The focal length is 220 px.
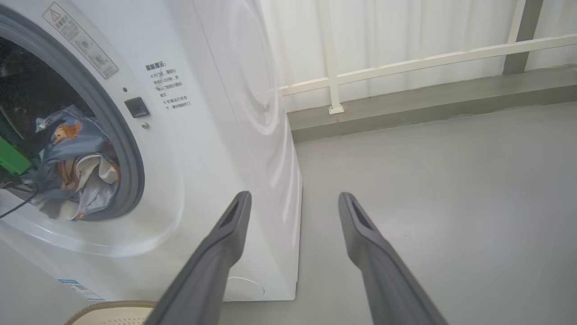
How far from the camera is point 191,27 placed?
0.209 metres

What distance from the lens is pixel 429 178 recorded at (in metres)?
0.696

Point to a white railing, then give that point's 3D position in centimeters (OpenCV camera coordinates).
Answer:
(405, 63), at (52.9, -52.0, 98.6)

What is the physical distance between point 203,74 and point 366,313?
1.552 ft

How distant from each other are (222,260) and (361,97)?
1.268 m

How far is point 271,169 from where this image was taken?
0.419 meters

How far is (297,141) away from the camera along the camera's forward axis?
110.5cm

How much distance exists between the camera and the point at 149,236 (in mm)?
392

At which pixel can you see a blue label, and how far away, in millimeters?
(76, 286), 524 millimeters

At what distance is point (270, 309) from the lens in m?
0.487

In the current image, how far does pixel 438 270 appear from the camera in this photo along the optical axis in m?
0.468

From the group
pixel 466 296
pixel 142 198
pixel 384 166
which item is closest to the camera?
pixel 142 198

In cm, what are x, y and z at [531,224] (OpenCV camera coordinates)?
(57.0, 10.6, 49.3)

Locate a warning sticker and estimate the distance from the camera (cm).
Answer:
(80,40), 21.6 cm

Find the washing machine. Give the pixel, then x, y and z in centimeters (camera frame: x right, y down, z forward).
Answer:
[217,135], at (-7.9, -4.9, 24.6)

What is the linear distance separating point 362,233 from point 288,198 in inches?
17.80

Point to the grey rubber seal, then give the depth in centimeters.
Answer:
[128,149], 28.8 centimeters

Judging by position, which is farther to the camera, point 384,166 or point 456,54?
point 456,54

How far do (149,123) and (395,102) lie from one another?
110.3 cm

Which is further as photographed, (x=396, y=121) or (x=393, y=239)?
(x=396, y=121)

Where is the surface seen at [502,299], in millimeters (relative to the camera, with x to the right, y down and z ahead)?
(402, 225, 394)

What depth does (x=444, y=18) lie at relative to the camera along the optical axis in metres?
0.900
